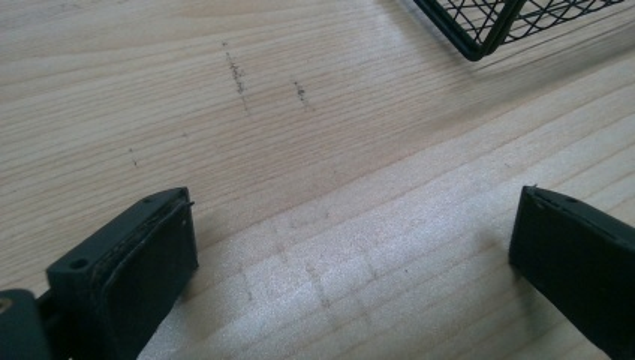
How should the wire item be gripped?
Gently, by its solid rim.

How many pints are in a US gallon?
There are 8 pints in a US gallon.

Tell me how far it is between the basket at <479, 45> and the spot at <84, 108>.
Around 15.5 cm.

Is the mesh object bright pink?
No, it's black.

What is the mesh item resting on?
A light wood-grain surface.

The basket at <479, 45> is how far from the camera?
Around 12.0 cm.

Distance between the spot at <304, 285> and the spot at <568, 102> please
Around 12.1 cm.

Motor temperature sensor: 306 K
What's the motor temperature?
The motor temperature reads 306 K.

